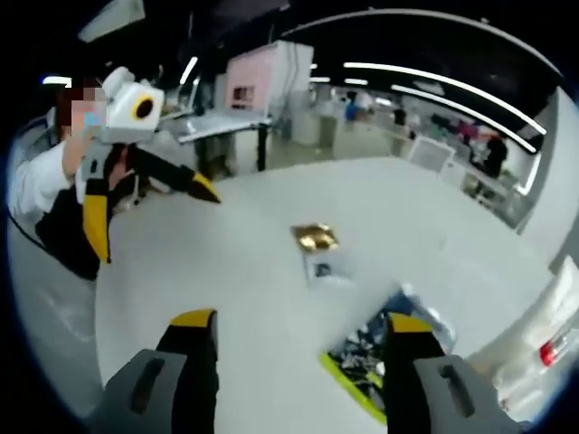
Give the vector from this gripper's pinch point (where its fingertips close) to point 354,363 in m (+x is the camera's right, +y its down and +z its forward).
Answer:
(0.042, 0.082, 0.024)

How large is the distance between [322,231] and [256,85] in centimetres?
48.2

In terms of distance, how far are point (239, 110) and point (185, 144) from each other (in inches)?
11.18

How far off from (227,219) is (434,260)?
382 mm

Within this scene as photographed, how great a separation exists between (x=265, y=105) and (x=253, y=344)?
53.8 centimetres

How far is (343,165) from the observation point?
24.62 inches

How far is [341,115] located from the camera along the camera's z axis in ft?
8.634

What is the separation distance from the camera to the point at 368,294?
0.225 meters

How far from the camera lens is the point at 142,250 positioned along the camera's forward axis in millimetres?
237

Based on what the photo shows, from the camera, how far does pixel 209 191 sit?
0.216 m

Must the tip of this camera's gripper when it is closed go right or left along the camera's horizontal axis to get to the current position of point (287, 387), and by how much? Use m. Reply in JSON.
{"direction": "left", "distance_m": 0.024}

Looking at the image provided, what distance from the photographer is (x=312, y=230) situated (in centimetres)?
32.0

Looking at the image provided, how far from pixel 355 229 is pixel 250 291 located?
8.36 inches

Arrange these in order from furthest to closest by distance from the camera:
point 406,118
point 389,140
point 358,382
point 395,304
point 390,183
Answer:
point 406,118 → point 389,140 → point 390,183 → point 395,304 → point 358,382

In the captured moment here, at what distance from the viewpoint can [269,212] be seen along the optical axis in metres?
0.353

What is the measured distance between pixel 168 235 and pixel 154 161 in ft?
0.493

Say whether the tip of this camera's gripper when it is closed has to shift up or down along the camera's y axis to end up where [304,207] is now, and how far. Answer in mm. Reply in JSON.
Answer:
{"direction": "up", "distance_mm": 92}

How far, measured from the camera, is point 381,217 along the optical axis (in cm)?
37.9

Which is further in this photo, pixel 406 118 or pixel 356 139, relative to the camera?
pixel 406 118

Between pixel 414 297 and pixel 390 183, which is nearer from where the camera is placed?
pixel 414 297

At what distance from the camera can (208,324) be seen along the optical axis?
83mm

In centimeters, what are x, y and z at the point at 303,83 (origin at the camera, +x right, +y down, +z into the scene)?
(6.2, -323.6, 348.9)

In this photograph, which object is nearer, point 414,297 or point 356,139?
point 414,297

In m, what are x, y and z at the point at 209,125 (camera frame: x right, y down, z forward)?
(-0.255, -0.281, 0.439)

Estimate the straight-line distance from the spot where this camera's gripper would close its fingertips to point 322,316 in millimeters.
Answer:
85

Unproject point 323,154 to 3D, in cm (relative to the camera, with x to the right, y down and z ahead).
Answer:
(37.1, -117.6, 297.7)

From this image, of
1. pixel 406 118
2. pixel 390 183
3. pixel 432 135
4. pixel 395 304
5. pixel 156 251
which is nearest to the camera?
pixel 395 304
